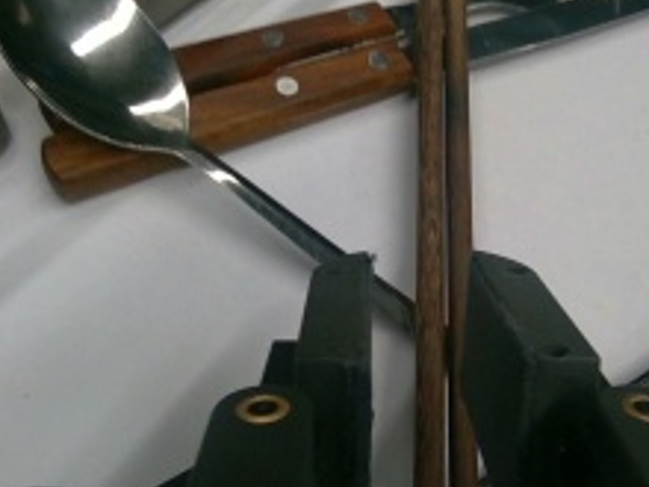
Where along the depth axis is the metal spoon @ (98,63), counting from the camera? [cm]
14.7 cm
